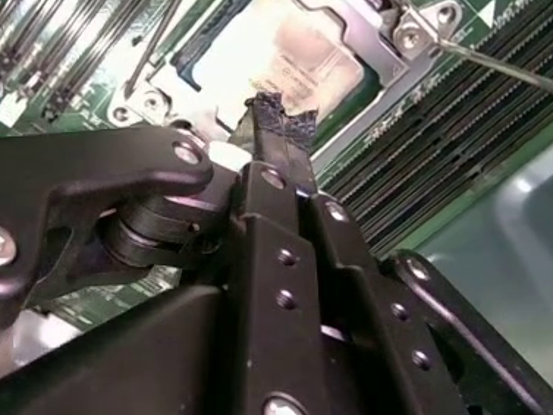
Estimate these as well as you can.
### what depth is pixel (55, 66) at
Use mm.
180 millimetres.

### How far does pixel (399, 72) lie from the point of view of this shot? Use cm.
18.4 centimetres.

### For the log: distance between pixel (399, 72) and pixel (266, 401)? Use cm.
14.0 centimetres.

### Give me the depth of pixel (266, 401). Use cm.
6.5 centimetres.

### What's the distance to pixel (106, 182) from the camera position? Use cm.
9.3 centimetres.

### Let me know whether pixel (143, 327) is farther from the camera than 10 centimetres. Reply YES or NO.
NO.

